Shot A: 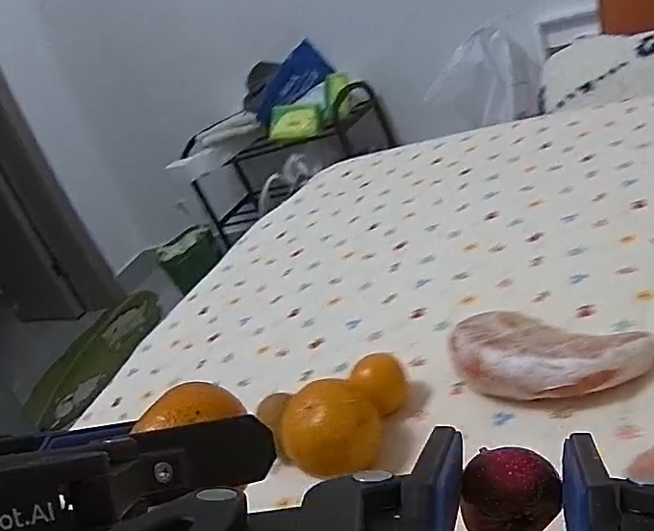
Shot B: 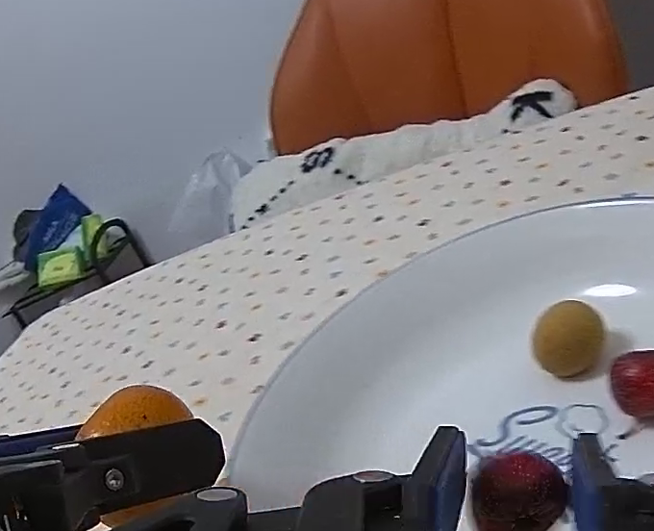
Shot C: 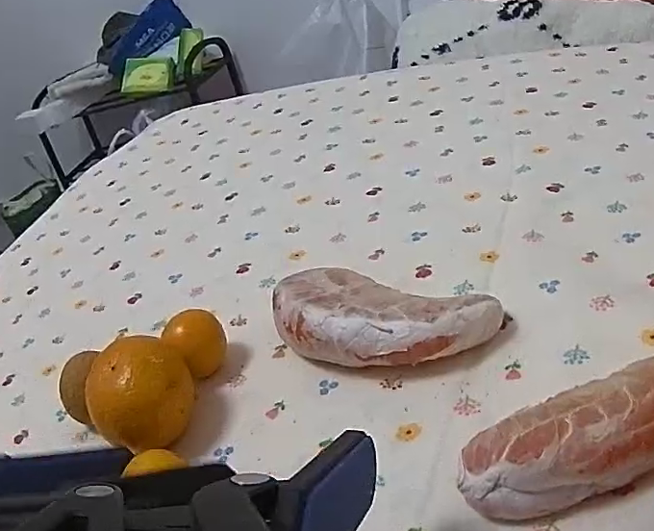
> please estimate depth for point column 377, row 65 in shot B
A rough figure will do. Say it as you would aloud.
Three feet
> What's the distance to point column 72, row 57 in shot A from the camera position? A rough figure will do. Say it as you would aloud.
Eight feet
